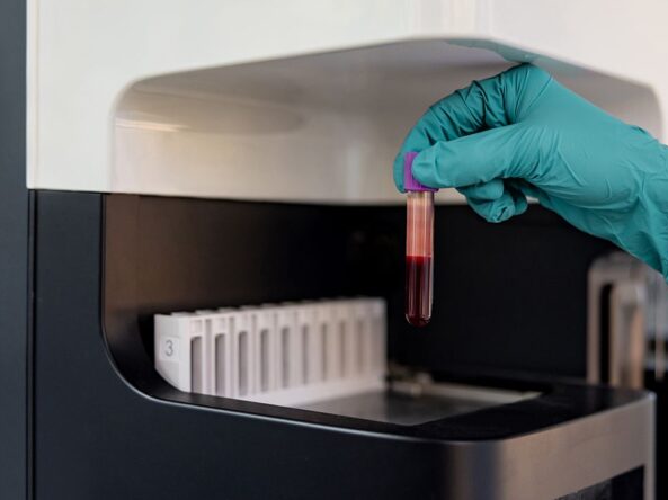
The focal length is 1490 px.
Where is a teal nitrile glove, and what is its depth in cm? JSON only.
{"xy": [568, 169], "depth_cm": 75.8}
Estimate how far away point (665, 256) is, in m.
0.805
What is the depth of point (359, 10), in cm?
70.1
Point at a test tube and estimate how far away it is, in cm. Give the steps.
Pixel: (419, 247)
Endpoints: (415, 152), (421, 326)
Size in the image = sqrt((421 - 415)^2 + (326 - 152)^2) = 174 px
Physical size: about 8.9 cm
Distance = focal length * physical size / size in the image = 1490 * 8.9 / 174 = 76.2 cm
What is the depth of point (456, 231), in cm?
104.9
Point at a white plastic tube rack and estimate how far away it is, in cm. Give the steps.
Pixel: (276, 350)
Endpoints: (157, 353), (384, 348)
Size in the image = sqrt((384 - 157)^2 + (353 - 348)^2) = 227 px
Physical size: about 13.9 cm
Distance = focal length * physical size / size in the image = 1490 * 13.9 / 227 = 91.2 cm
